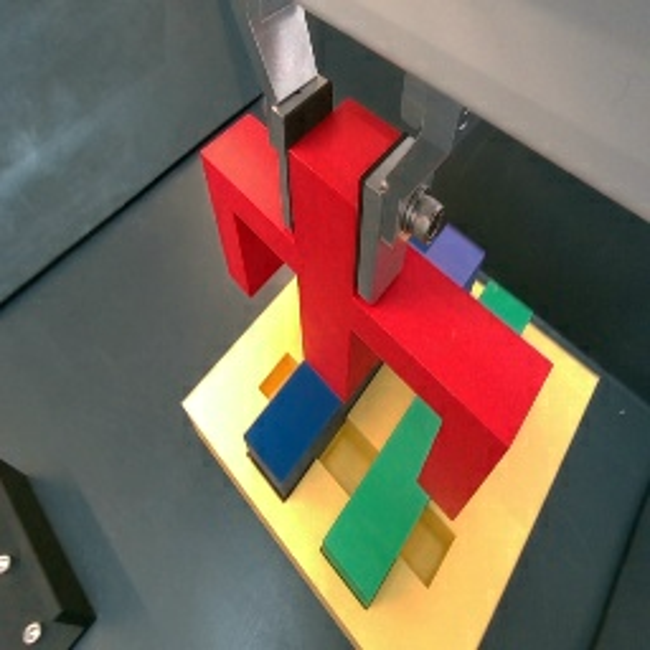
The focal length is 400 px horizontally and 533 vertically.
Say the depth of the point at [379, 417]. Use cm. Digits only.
29.7
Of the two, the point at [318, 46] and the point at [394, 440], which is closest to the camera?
point at [394, 440]
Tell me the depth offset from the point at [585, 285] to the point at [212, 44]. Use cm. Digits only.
15.8
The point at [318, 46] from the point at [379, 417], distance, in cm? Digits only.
32.9
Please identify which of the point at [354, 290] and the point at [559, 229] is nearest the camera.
point at [354, 290]
